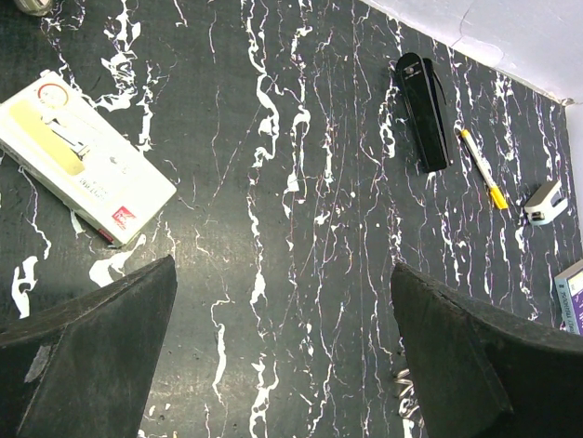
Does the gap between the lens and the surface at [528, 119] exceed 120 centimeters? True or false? False.
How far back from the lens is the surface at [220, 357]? Approx. 30.5 centimeters.
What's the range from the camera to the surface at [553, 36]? Approx. 57.3 centimeters.
